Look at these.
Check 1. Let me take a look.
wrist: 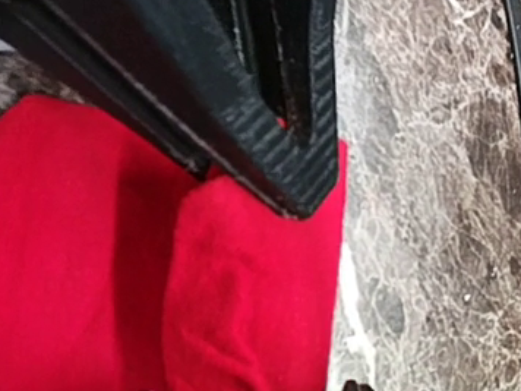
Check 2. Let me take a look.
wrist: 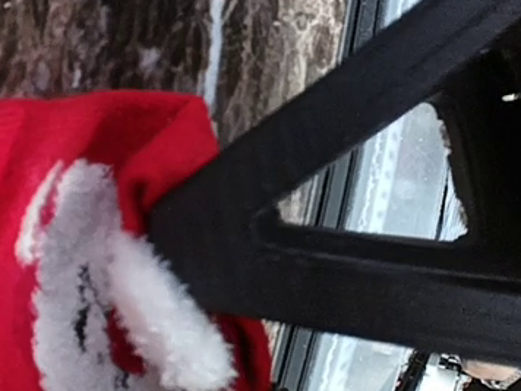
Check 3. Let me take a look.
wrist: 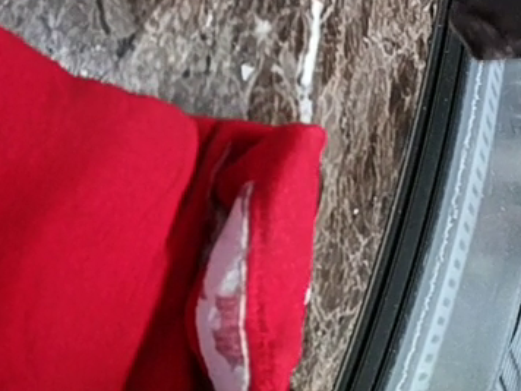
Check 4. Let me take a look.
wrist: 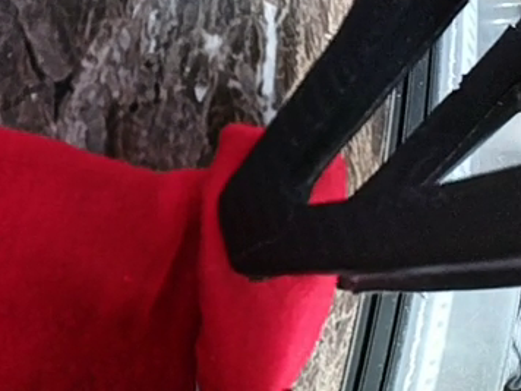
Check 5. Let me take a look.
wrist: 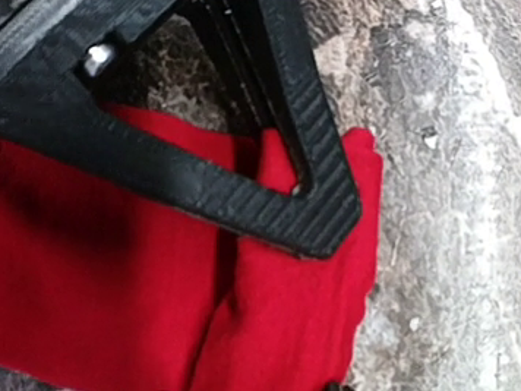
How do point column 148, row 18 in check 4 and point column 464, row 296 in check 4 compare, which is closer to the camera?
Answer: point column 148, row 18 in check 4
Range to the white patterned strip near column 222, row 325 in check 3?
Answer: 8.3 cm
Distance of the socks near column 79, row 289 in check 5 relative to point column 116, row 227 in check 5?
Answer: 1.9 cm
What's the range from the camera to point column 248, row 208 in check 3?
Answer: 8.6 cm
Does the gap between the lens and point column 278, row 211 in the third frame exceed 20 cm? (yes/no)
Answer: no
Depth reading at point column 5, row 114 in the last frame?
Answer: 6.5 cm
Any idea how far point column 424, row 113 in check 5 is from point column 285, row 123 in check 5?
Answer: 4.9 cm
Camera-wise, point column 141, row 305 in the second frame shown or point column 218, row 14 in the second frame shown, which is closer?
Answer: point column 141, row 305 in the second frame shown
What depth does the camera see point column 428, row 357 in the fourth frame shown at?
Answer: 24.8 cm
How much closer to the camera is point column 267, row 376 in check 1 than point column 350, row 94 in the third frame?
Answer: 5.6 cm
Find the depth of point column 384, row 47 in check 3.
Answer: 16.2 cm
